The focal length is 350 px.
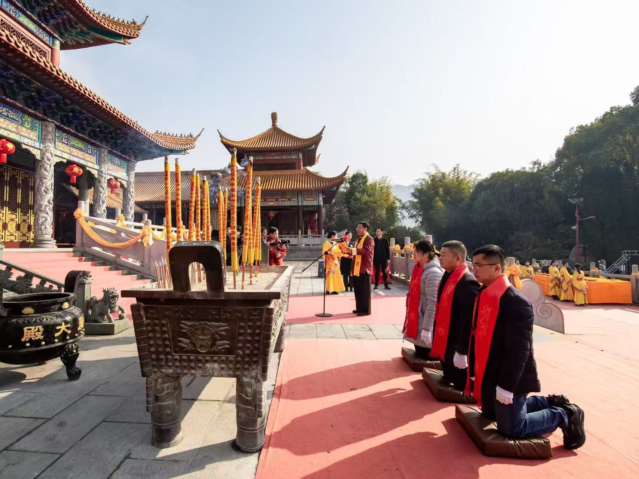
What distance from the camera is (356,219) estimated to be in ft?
116

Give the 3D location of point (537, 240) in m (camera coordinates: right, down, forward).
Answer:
(17.02, 0.10, 30.34)

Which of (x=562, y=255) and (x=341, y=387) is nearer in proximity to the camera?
(x=341, y=387)

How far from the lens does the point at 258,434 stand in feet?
7.04

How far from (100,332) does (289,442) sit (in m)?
3.76

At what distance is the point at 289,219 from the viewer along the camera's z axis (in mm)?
24650

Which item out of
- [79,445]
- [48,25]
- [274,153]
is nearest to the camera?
[79,445]

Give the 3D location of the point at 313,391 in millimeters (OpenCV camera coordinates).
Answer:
(-67, 1341, 3111)

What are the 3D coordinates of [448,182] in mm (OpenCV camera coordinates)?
(13130, -5946, 38606)

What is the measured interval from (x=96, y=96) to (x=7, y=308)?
8285 mm

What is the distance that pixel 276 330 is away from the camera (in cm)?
259

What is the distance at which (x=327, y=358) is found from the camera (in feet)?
13.3

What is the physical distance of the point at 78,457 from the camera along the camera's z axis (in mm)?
1926

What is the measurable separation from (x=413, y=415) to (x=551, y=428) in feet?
2.78

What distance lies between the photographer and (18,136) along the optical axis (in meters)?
7.90

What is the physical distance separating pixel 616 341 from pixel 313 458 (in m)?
6.22

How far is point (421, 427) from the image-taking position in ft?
8.48

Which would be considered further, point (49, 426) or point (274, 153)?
point (274, 153)

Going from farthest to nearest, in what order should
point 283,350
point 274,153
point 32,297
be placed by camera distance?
point 274,153
point 283,350
point 32,297

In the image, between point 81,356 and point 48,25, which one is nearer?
point 81,356

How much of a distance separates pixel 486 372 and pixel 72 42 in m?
15.4

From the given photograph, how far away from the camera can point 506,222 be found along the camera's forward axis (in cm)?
3240

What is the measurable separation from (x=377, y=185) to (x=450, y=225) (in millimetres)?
8277
